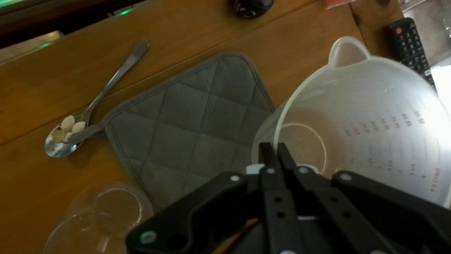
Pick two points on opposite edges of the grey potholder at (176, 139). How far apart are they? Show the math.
Actual size ≈ 20.7 cm
Edge pixels: (124, 166), (267, 94)
Size in pixels = √((267 - 124)² + (166 - 94)²) = 160 px
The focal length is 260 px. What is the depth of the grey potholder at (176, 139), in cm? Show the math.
Depth = focal length × actual size / size in pixels = 260 × 20.7 / 160 = 33.6 cm
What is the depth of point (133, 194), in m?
0.314
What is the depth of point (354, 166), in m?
0.235
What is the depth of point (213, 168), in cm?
34.0
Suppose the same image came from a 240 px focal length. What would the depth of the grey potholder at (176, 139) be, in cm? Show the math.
Depth = focal length × actual size / size in pixels = 240 × 20.7 / 160 = 31.1 cm
